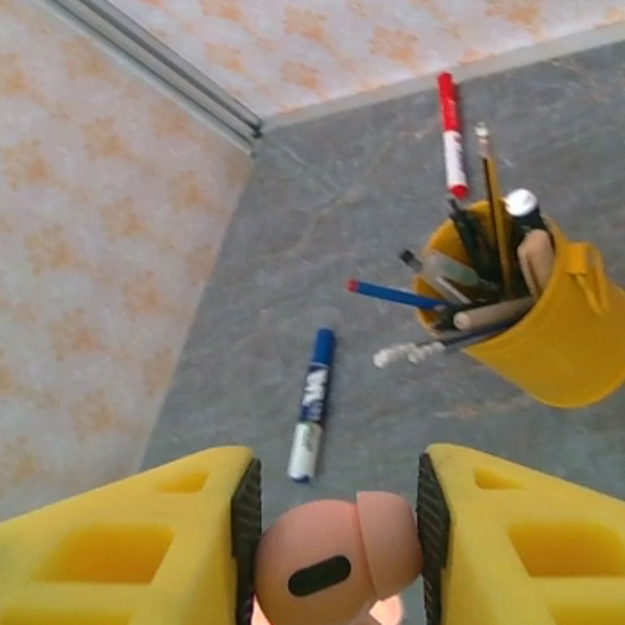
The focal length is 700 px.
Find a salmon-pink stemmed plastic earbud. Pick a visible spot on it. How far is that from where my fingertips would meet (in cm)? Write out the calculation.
Where the fingertips would meet: at (341, 476), depth ≈ 9.3 cm
Salmon-pink stemmed plastic earbud: at (328, 573), depth ≈ 8.4 cm
Forward = object depth − fingertip depth = 8.4 − 9.3 = -0.9 cm
Right of the fingertips ≈ -0.2 cm
Down from the fingertips ≈ 0.8 cm
Straight-line distance = √(forward² + right² + down²) = √((-0.9)² + (-0.2)² + 0.8²) = 1.2 cm
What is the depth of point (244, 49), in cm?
80.3
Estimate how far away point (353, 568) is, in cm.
8.5
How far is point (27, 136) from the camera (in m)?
0.749
